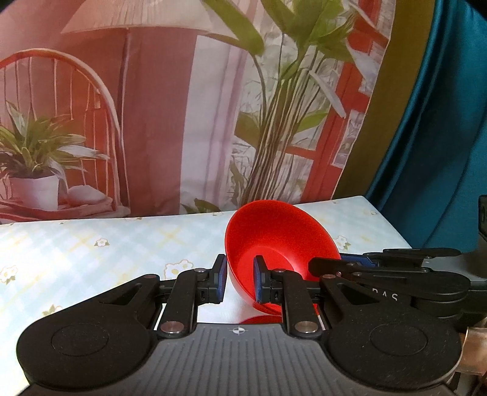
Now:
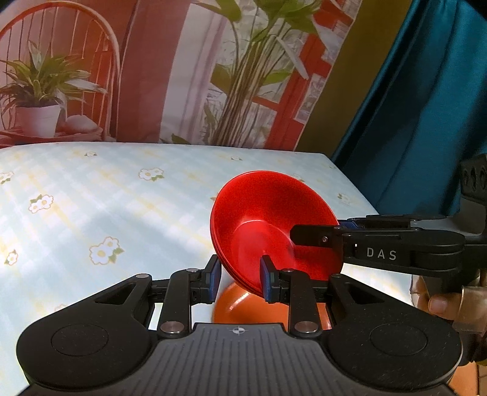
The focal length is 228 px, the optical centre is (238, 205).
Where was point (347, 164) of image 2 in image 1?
[386, 202]
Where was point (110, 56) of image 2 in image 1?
[104, 114]
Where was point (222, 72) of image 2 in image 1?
[247, 121]
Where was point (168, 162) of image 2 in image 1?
[196, 248]
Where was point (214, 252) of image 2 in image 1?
hidden
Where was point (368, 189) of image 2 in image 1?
[412, 235]
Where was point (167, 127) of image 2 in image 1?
[188, 191]
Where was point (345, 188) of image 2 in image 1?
[392, 240]
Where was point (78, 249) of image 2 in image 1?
hidden
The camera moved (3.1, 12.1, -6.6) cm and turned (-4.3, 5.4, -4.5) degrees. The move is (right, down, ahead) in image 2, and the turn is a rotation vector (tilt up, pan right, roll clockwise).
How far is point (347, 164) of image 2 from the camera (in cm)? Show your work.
In image 1: (386, 202)
Lens distortion: too large to triangulate
Depth ≈ 72.7 cm
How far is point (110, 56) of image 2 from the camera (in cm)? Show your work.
In image 1: (104, 114)
Lens distortion: too large to triangulate
Depth ≈ 34.6 cm
